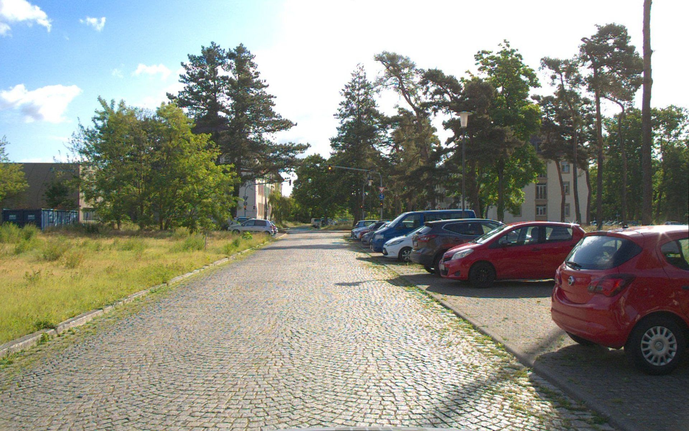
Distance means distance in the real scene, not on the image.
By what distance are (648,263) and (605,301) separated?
0.58m

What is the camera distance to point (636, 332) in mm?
5990

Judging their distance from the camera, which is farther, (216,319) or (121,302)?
(121,302)

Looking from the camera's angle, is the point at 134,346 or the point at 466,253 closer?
the point at 134,346

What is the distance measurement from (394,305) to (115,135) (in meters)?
41.4

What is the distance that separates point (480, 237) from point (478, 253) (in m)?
1.56

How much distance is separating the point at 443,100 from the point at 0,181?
55.8m

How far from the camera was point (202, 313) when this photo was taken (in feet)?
32.1

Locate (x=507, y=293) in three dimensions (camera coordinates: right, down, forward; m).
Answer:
(3.41, 1.69, 12.58)

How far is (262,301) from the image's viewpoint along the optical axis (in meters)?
11.0

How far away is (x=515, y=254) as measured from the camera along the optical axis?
44.8 feet

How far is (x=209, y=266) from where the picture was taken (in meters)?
19.3

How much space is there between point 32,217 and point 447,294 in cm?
3466

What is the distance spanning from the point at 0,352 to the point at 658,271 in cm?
737

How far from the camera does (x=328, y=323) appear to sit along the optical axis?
8.64 metres

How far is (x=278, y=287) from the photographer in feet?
44.3

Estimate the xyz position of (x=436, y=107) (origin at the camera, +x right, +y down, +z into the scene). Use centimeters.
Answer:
(731, -841, 4898)

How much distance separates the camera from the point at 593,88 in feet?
161

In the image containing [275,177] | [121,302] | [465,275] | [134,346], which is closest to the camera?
[134,346]

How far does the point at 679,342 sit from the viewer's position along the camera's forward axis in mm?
5990

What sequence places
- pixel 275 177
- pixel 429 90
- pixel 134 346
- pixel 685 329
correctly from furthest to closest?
pixel 275 177, pixel 429 90, pixel 134 346, pixel 685 329

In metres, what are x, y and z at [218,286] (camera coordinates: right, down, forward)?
(-3.11, 1.68, 13.66)

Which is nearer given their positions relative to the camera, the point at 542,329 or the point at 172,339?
the point at 172,339
